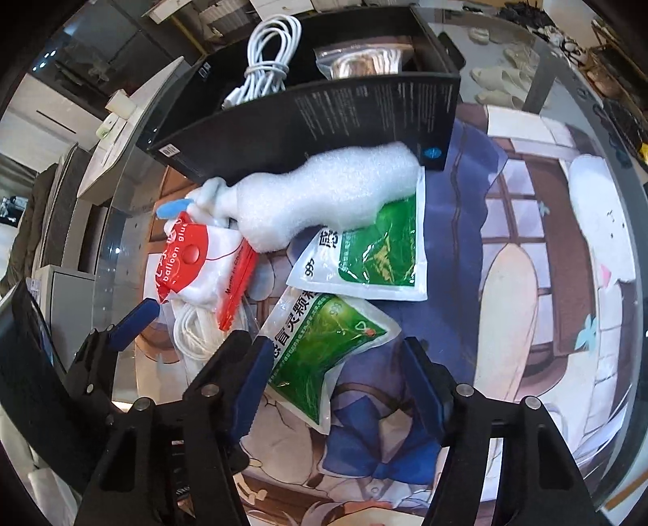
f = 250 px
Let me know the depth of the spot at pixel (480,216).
12.6 cm

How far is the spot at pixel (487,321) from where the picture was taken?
11.7 cm

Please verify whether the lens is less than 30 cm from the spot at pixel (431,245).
Yes

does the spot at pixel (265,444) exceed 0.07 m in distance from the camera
Yes

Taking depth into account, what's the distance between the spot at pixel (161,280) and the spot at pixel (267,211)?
7.8 cm

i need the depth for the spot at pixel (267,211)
10.9 cm

